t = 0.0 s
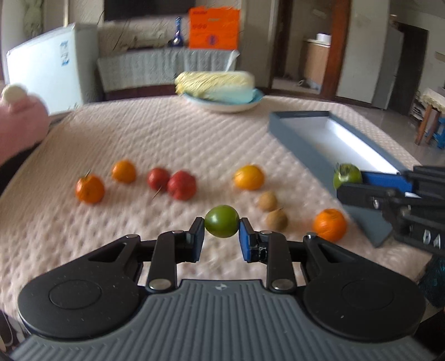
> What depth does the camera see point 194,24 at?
1.335 meters
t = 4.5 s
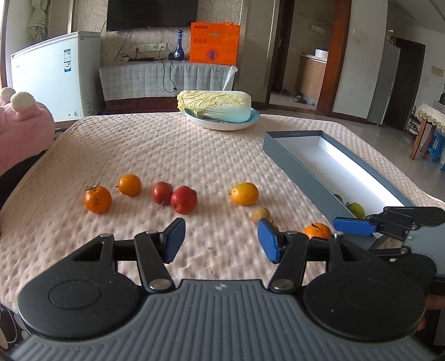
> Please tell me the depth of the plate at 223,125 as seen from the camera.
0.466 meters
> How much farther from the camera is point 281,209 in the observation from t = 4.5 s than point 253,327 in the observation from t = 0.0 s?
0.245 meters
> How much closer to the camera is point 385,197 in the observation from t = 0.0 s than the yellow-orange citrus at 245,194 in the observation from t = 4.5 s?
0.169 meters
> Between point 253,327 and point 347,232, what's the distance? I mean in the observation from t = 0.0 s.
0.222 meters
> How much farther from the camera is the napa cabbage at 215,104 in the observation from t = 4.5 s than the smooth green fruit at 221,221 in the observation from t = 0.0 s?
0.347 meters
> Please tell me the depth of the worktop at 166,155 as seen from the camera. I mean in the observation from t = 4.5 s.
0.378 meters
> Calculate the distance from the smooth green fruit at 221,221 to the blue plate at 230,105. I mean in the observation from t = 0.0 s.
0.341 meters
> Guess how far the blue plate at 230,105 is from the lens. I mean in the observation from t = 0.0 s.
0.434 meters
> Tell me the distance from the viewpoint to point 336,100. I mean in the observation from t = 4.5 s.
2.382 meters
